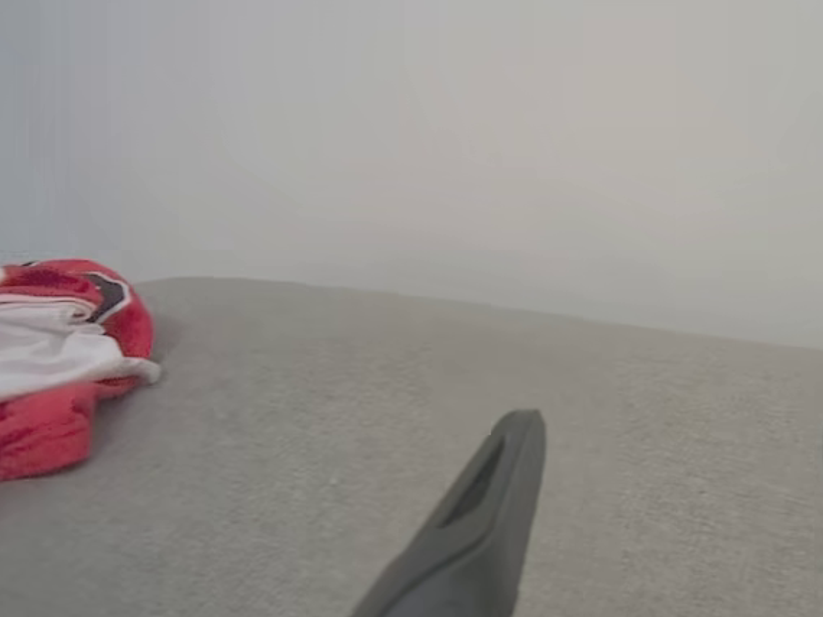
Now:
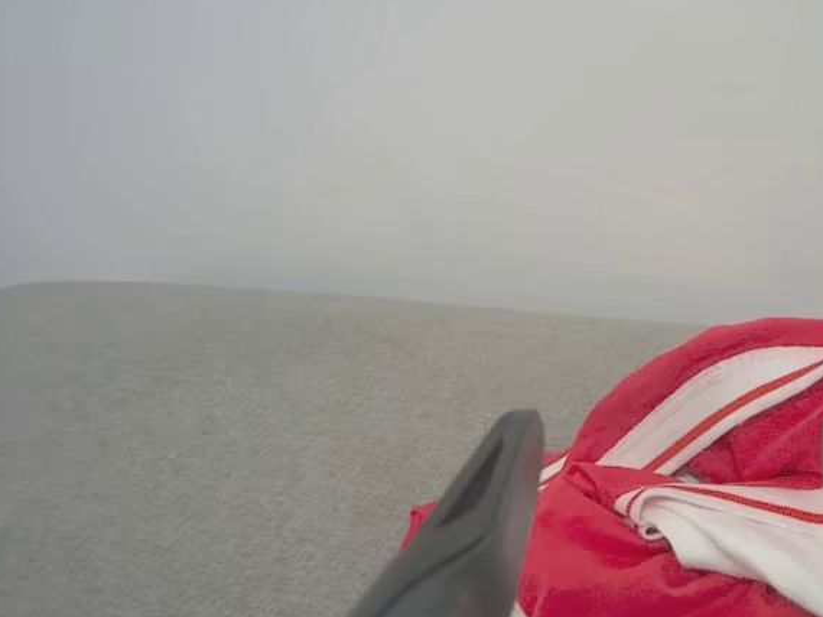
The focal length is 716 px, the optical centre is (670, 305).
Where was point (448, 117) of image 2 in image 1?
[594, 123]
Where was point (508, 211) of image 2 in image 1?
[650, 223]
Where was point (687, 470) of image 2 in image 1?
out of view
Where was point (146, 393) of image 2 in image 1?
[299, 406]
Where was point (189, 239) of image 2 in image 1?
[324, 238]
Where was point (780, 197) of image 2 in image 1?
out of view
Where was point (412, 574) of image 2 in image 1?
on the gripper
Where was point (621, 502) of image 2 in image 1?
out of view
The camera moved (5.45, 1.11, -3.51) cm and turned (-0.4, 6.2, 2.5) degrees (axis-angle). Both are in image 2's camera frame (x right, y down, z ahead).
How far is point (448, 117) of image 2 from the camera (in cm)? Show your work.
Match in image 1: (594, 123)
Lens distortion: small
With the camera's turn undone = (594, 123) rotated by (0.4, -6.2, -2.5) degrees = (506, 120)
Shift in x = 506 - 448 = 58 px
Pixels from centre = 506 - 670 = -164 px
Depth = (focal length * move right - pixels from centre * move ahead) / shift = (716 * 5.45 - (-164) * (-3.51)) / 58 = (3902.2 - 575.64) / 58 = 3326.56 / 58 = 57.4 cm
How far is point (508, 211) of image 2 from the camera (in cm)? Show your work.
Match in image 1: (650, 223)
Lens distortion: small
With the camera's turn undone = (650, 223) rotated by (0.4, -6.2, -2.5) degrees = (568, 220)
Shift in x = 568 - 508 = 60 px
Pixels from centre = 568 - 670 = -102 px
Depth = (focal length * move right - pixels from centre * move ahead) / shift = (716 * 5.45 - (-102) * (-3.51)) / 60 = (3902.2 - 358.02) / 60 = 3544.18 / 60 = 59.1 cm
